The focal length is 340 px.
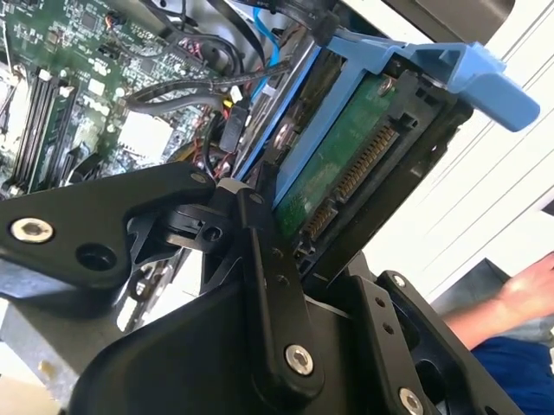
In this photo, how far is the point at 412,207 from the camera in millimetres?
414

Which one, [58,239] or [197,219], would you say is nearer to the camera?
[58,239]

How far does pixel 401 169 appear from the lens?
95 millimetres

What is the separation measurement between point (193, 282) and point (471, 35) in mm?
240

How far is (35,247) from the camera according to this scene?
63 millimetres

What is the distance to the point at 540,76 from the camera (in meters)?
0.332

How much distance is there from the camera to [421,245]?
0.444 metres

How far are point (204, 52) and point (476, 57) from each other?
29.1 cm

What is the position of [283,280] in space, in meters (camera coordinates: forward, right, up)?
(0.086, 0.002, -0.019)

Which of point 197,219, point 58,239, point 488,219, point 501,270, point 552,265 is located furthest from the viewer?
point 501,270

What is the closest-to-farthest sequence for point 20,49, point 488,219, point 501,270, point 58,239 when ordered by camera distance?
point 58,239 < point 20,49 < point 488,219 < point 501,270

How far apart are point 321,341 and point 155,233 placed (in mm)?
57

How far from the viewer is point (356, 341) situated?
3.55 inches

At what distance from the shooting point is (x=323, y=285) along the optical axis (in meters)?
0.116

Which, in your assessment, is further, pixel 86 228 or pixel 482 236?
pixel 482 236

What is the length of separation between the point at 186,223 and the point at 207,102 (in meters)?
0.075

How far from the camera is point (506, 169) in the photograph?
0.384m

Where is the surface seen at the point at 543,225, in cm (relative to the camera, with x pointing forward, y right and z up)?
(48.1, 38.0, -2.7)

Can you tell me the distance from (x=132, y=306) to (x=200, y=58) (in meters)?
0.285

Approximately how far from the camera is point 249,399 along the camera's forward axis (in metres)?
0.063

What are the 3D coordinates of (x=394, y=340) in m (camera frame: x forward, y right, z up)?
(0.087, 0.030, -0.034)

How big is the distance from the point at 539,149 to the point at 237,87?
332mm

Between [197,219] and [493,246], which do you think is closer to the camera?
[197,219]
